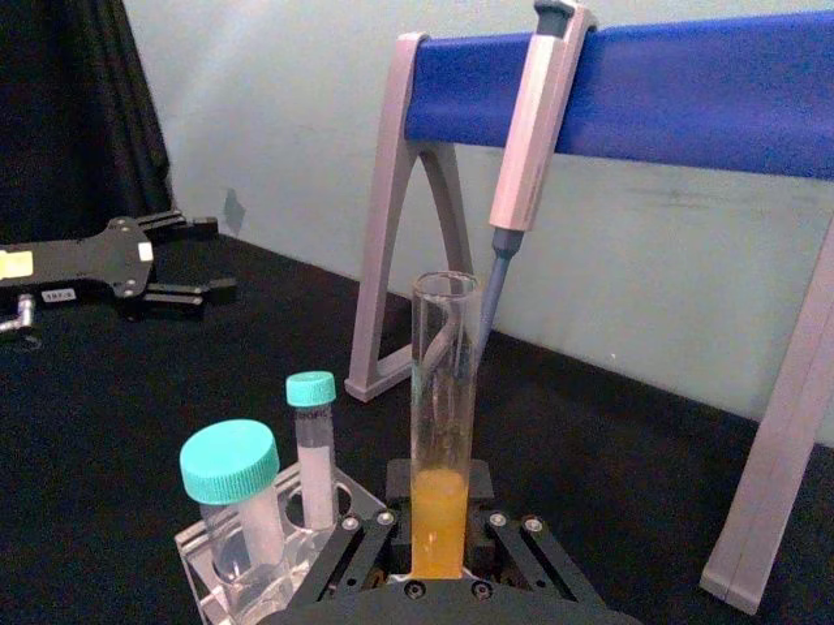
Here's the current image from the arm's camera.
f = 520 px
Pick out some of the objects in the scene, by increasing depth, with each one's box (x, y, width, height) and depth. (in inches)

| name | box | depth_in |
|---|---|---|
| plastic tube with teal cap | [180, 419, 112, 206] | 7.0 |
| clear tube rack | [175, 464, 209, 161] | 8.3 |
| plastic tube with teal cap | [287, 371, 52, 159] | 8.7 |
| black curtain | [0, 0, 171, 243] | 33.3 |

